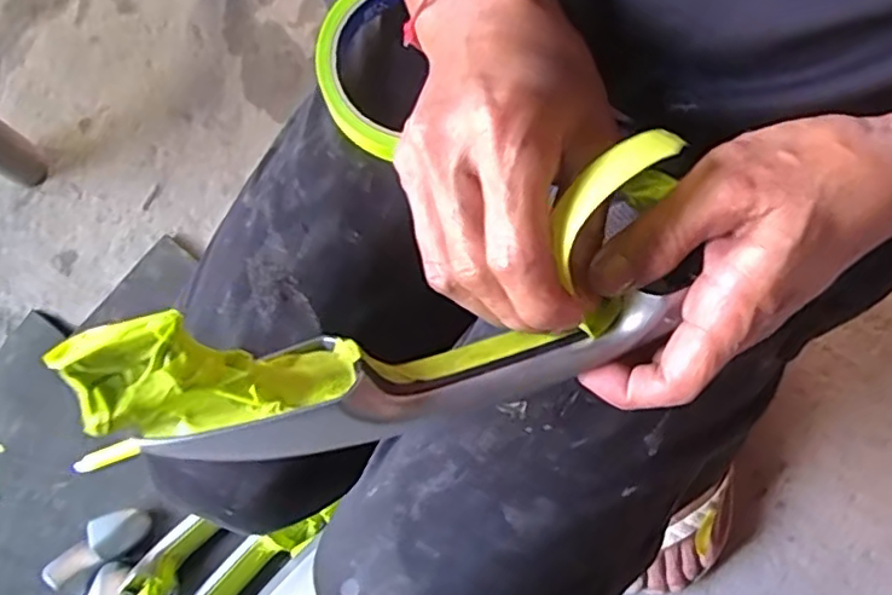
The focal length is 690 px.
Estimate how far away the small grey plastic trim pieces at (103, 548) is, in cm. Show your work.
Opposite edges: (41, 573), (151, 517)
True size: about 11.8 cm
Size in pixels = sqrt((151 - 41)^2 + (573 - 517)^2) = 123 px
Depth = focal length * true size / size in pixels = 690 * 11.8 / 123 = 66.2 cm
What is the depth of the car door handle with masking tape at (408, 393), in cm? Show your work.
Opposite edges: (45, 365), (675, 325)
True size: about 22.8 cm
Size in pixels = sqrt((675 - 45)^2 + (365 - 325)^2) = 631 px
Depth = focal length * true size / size in pixels = 690 * 22.8 / 631 = 24.9 cm
